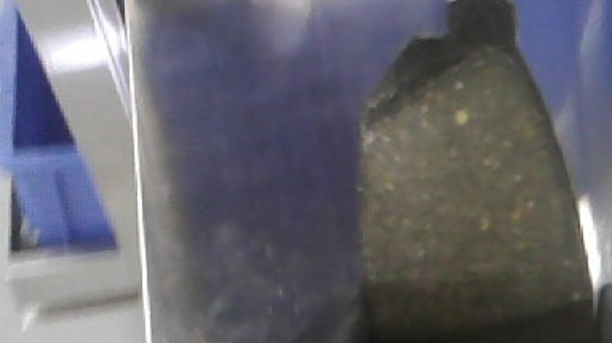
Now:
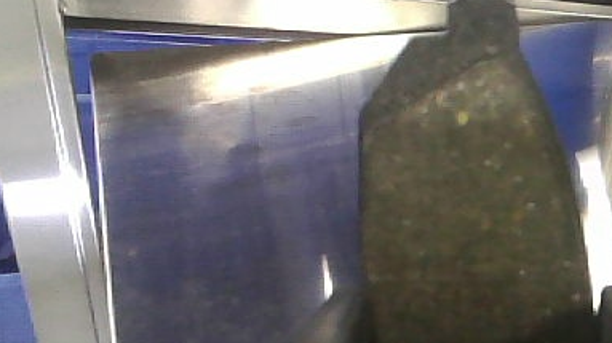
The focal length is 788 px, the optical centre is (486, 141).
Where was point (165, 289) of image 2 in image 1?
[198, 234]
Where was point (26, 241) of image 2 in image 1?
[81, 123]
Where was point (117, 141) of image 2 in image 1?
[150, 48]
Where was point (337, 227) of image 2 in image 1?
hidden
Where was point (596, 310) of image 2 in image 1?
on the gripper
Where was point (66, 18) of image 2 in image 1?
out of view
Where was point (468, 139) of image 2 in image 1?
moved
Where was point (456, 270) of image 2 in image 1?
moved
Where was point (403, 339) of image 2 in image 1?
moved
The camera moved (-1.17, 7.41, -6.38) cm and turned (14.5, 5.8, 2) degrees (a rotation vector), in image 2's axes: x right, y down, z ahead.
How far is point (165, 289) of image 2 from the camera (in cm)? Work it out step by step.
Match in image 1: (198, 234)
Lens distortion: small
Corrected for the turn = (198, 234) rotated by (-14.5, -5.8, -2) degrees = (87, 470)
Disparity in y = 470 - 289 = 181 px
Pixels from centre = 470 - 141 = 329 px
Depth = (focal length · move down - pixels from centre · move ahead) / disparity = (788 · 7.41 - 329 · (-6.38)) / 181 = (5839.08 - (-2099.02)) / 181 = 7938.1 / 181 = 43.9 cm
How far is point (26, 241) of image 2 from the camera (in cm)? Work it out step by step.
Match in image 1: (81, 123)
Lens distortion: small
Corrected for the turn = (81, 123) rotated by (-14.5, -5.8, -2) degrees = (-37, 348)
Disparity in y = 348 - 241 = 107 px
Pixels from centre = 348 - 141 = 207 px
Depth = (focal length · move down - pixels from centre · move ahead) / disparity = (788 · 7.41 - 207 · (-6.38)) / 107 = (5839.08 - (-1320.66)) / 107 = 7159.74 / 107 = 66.9 cm
